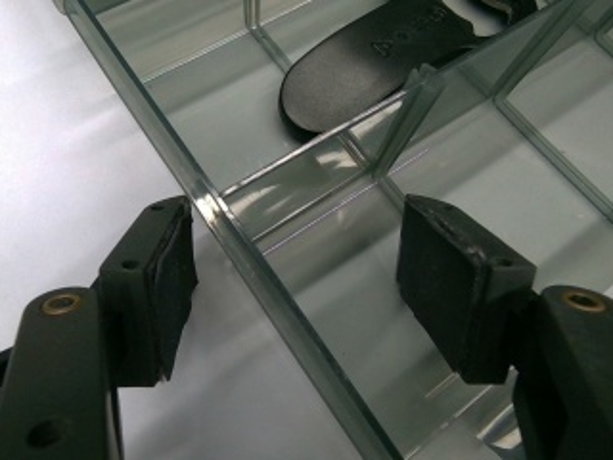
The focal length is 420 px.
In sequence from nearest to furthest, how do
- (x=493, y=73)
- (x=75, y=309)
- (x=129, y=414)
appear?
(x=75, y=309) → (x=129, y=414) → (x=493, y=73)

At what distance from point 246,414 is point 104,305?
0.049m

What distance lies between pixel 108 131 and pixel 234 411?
0.084 m

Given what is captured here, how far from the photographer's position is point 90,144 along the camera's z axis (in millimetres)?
114

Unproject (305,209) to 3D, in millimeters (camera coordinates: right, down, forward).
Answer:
(-1, -5, 113)

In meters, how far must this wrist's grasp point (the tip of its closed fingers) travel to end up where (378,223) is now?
0.019

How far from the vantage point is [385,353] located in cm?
10.3

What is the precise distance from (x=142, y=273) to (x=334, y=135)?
4.4 centimetres

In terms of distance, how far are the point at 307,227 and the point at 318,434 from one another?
50 mm

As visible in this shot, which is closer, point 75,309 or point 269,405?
point 75,309

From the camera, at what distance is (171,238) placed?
0.075 metres

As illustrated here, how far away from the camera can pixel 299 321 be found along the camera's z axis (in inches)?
2.52

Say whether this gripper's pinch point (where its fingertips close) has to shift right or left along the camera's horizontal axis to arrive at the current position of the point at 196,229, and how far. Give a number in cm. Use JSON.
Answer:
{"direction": "left", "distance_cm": 3.0}

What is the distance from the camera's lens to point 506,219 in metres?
0.121

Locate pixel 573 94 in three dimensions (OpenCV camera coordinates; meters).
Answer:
(0.085, -0.043, 0.139)

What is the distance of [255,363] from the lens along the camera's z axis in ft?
0.327

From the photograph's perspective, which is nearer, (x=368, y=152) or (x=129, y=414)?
(x=129, y=414)

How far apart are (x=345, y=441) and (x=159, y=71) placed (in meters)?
0.114

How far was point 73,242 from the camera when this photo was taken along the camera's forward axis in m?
0.104

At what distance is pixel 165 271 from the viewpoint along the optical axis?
71mm

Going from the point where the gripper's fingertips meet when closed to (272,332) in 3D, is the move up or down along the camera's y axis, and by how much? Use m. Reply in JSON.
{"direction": "down", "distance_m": 0.023}

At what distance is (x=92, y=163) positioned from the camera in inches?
4.41

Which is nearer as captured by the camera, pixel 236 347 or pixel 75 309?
pixel 75 309

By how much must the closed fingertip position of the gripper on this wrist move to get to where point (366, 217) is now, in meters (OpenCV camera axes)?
(0.016, -0.005, 0.003)

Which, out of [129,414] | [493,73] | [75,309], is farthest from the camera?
[493,73]

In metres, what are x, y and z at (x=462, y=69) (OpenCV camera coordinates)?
(0.034, -0.035, 0.093)

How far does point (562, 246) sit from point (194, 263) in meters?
0.100
